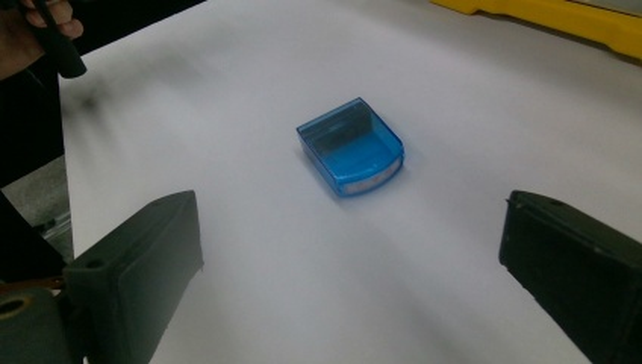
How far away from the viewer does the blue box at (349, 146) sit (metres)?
0.203 m
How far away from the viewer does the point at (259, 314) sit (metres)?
0.168 m
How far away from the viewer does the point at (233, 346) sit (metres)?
0.161 m
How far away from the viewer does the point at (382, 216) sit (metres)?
0.188 m
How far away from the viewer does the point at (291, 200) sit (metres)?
0.209 m
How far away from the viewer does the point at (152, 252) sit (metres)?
0.069 m
